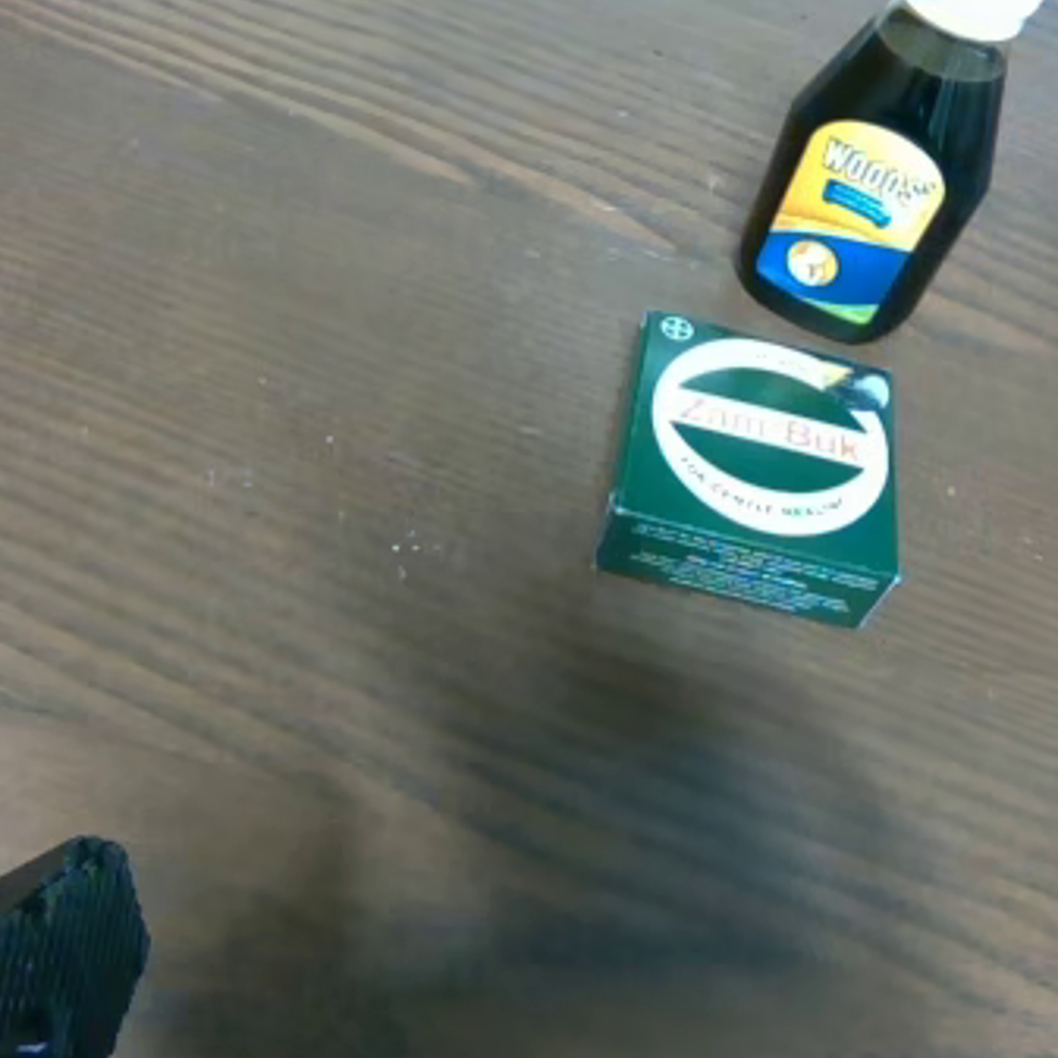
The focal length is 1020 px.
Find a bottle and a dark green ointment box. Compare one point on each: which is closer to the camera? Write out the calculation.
Bottle: at (880, 167), depth ≈ 24.7 cm
Dark green ointment box: at (755, 497), depth ≈ 22.4 cm
Comparison: 22.4 < 24.7
Closer to the camera: dark green ointment box
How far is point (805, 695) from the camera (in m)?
0.227
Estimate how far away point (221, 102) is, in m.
0.297
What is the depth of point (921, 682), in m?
0.235
